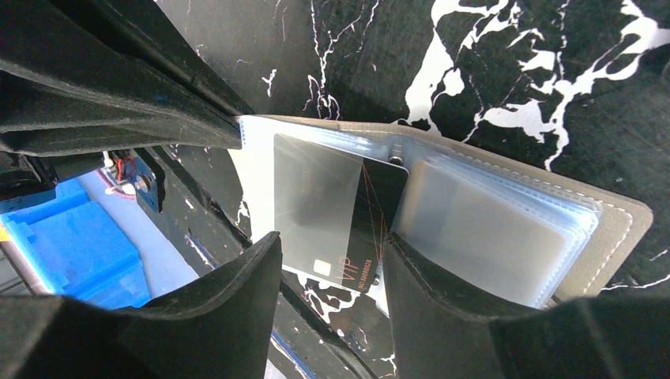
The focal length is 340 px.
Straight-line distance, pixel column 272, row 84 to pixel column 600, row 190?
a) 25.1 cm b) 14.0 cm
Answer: b
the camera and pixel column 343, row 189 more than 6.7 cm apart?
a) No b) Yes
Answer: b
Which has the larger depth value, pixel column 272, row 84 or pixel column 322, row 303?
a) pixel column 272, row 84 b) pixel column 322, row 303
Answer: b
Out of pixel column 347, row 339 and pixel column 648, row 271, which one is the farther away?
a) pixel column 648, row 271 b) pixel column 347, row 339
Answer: b
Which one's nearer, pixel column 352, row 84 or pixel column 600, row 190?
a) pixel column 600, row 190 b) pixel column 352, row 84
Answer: a
